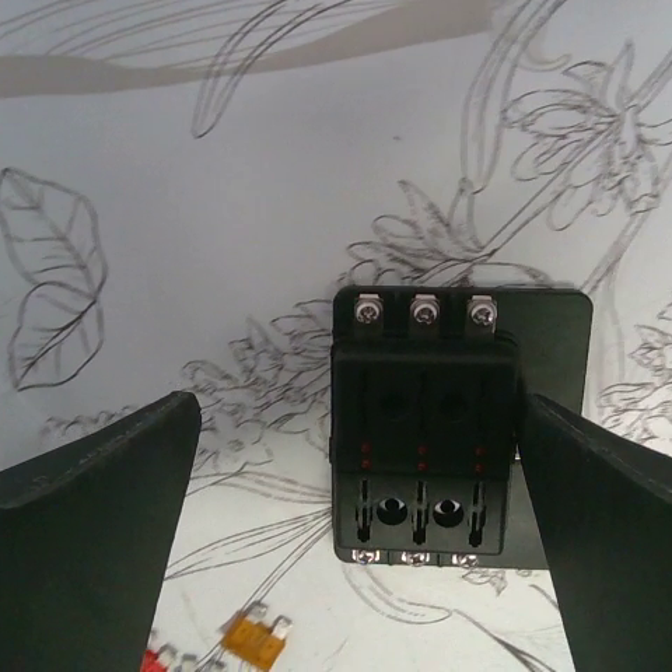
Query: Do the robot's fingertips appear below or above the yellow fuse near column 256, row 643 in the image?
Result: The robot's fingertips appear above the yellow fuse near column 256, row 643 in the image.
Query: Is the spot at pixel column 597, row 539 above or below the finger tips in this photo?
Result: The spot at pixel column 597, row 539 appears below the finger tips in the photo.
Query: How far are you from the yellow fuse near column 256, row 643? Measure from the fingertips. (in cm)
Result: From the end effector fingertips to the yellow fuse near column 256, row 643 it is 9.4 centimetres.
